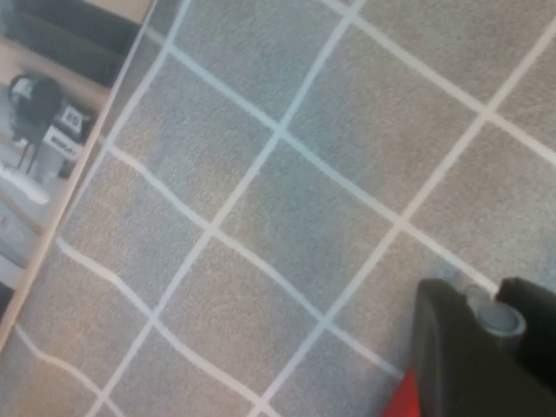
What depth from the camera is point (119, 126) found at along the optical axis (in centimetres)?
17.7

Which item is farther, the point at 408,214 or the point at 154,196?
the point at 154,196

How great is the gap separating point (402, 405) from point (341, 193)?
0.07 m

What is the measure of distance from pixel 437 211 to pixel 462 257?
0.051ft

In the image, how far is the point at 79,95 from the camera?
0.576 ft

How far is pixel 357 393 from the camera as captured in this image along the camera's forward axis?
0.551 ft

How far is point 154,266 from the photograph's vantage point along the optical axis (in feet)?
0.59

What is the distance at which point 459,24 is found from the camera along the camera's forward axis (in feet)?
0.48

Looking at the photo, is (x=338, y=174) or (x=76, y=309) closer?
(x=338, y=174)

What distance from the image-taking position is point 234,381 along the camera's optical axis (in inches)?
7.02

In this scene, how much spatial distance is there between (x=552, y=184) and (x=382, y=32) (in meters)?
0.06

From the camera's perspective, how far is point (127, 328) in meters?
0.19

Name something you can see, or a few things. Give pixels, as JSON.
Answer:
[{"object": "pen", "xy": [497, 321]}]

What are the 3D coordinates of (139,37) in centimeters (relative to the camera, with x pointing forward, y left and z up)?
(16.9, 4.2, 5.7)

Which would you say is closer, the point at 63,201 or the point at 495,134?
the point at 495,134

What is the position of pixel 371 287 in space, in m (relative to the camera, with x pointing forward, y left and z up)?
(0.162, -0.031, -0.023)

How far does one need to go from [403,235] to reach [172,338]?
86 mm

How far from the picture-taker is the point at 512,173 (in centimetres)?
14.8
